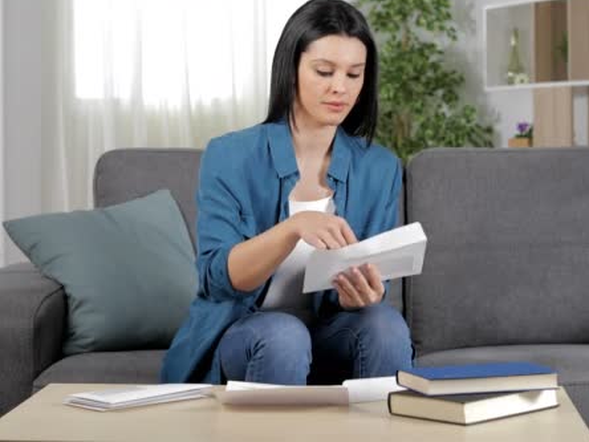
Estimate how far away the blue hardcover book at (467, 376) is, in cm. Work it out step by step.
Edges: (397, 382), (557, 373)
True span ~ 22.9 cm
Span in pixels = sqrt((557 - 397)**2 + (382 - 373)**2) = 160 px
Focal length ~ 1250 px
Depth = focal length * true span / span in pixels = 1250 * 22.9 / 160 = 178.9 cm
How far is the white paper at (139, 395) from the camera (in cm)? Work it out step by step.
Edges: (67, 404), (212, 387)
True span ~ 22.1 cm
Span in pixels = sqrt((212 - 67)**2 + (404 - 387)**2) = 146 px
Depth = focal length * true span / span in pixels = 1250 * 22.1 / 146 = 189.2 cm
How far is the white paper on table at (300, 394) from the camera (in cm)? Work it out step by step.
Edges: (220, 395), (404, 389)
True span ~ 27.1 cm
Span in pixels = sqrt((404 - 220)**2 + (395 - 389)**2) = 184 px
Depth = focal length * true span / span in pixels = 1250 * 27.1 / 184 = 184.1 cm
